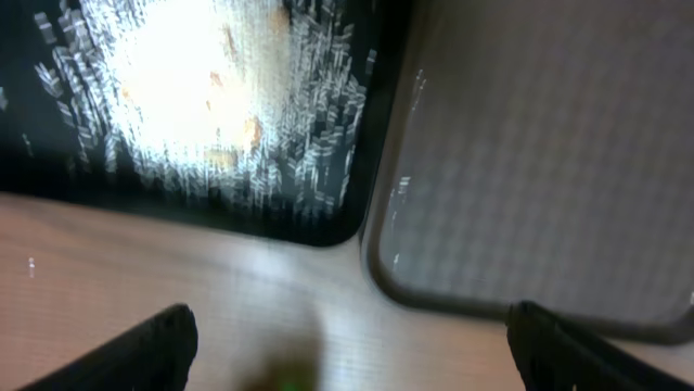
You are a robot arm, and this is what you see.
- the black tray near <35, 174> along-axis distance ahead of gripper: 13.3 cm.
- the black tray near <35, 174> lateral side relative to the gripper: Left.
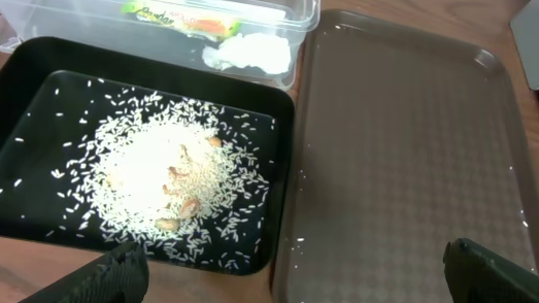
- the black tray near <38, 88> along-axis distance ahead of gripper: 25.6 cm.
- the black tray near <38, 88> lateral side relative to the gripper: Left.
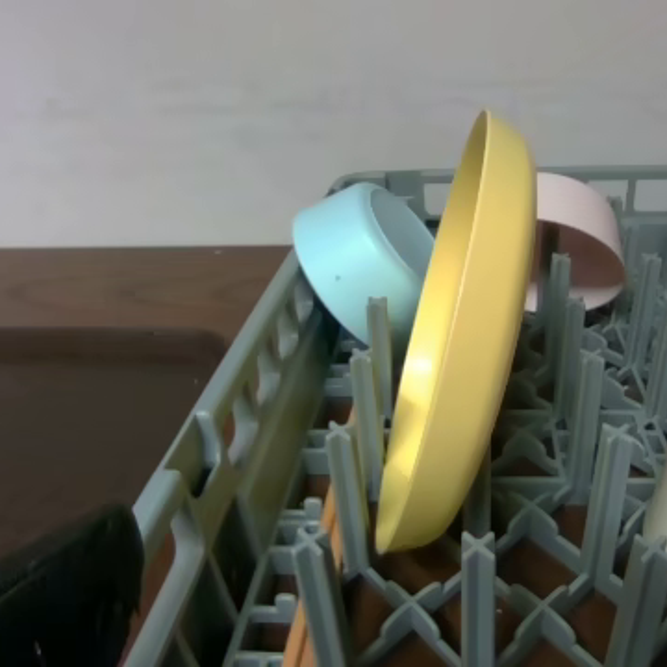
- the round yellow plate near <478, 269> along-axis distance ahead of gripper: 9.4 cm.
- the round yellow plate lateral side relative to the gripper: Right.
